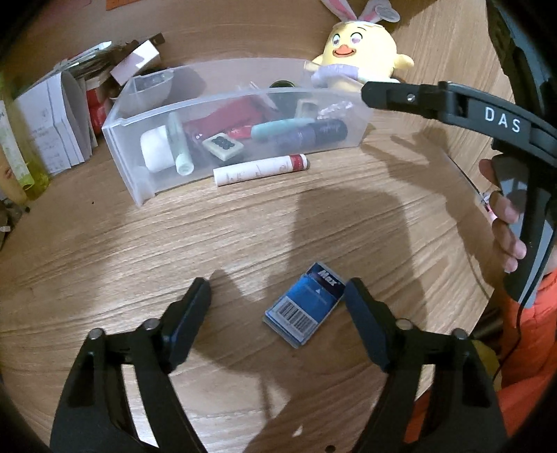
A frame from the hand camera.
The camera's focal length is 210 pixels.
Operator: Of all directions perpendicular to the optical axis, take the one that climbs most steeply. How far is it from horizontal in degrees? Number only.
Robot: 37
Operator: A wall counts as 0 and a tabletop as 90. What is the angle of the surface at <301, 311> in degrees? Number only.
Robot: 89
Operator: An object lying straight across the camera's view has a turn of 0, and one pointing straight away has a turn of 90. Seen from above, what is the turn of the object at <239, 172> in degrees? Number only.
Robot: 21
